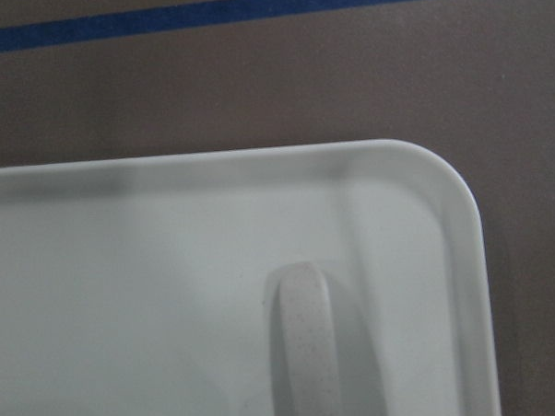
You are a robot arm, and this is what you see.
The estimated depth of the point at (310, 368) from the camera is 15.4 cm.
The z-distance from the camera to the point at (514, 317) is 15.7 cm.
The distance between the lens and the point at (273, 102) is 16.5 cm.
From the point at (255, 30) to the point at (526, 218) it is 12.5 cm.
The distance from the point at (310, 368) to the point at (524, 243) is 9.2 cm.
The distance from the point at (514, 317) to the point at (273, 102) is 12.1 cm.
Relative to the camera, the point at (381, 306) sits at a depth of 15.7 cm.
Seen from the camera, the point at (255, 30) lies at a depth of 16.7 cm.
